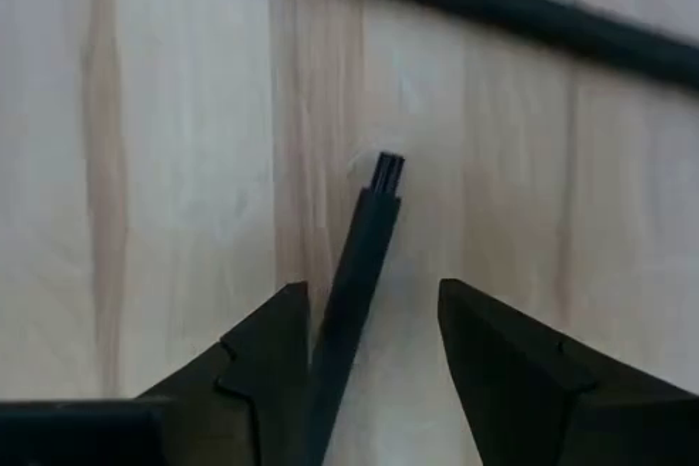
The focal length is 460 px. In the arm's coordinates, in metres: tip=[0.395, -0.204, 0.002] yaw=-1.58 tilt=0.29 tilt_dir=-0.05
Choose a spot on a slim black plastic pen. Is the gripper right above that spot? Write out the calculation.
Slim black plastic pen: at (353, 289)
Going straight down, the gripper lands at: (369, 294)
Gap right in the picture ≈ -0.004 m
Gap up in the picture ≈ 0.001 m
Picture right, in the arm's axes = (cos(yaw), sin(yaw)) = (cos(-1.58), sin(-1.58)) = (-0.009, -1.000)
Picture up, in the arm's axes = (-sin(yaw), cos(yaw)) = (1.000, -0.009)
Move = gap right × picture right + gap up × picture up = -0.004 × (-0.009, -1.000) + 0.001 × (1.000, -0.009) = (0.001, 0.004) m
Goal = tip + move = (0.395, -0.204) + (0.001, 0.004) = (0.396, -0.200) m
Distance to move = √(0.001² + 0.004²) = 0.004 m
Lined up (within 0.02 m)? 0.004 < 0.02, so yes
